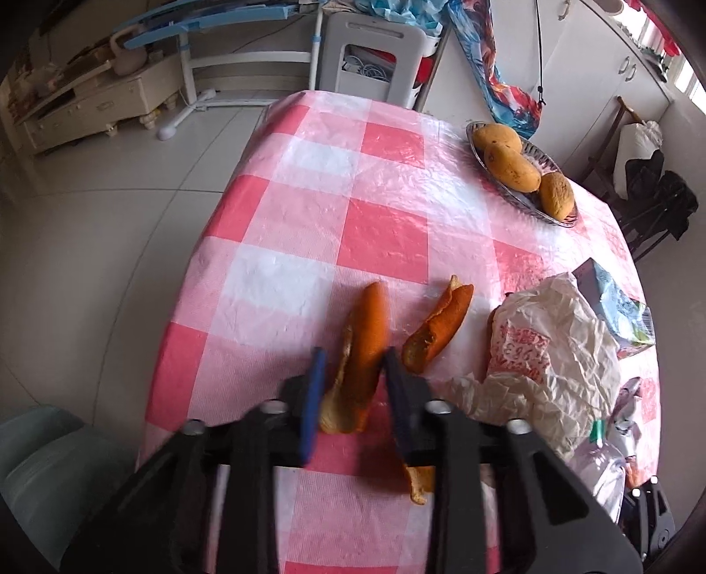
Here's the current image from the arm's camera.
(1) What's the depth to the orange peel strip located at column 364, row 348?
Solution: 118 mm, roughly.
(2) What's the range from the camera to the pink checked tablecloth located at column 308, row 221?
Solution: Maybe 158 mm.
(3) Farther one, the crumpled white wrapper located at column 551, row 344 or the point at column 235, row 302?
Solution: The point at column 235, row 302, by depth.
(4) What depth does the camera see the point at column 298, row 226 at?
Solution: Its depth is about 156 mm.
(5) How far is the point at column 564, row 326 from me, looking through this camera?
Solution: About 96 mm from the camera.
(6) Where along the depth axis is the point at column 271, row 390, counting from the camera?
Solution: It's roughly 114 mm from the lens.
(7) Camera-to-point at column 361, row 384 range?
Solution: 113 mm.
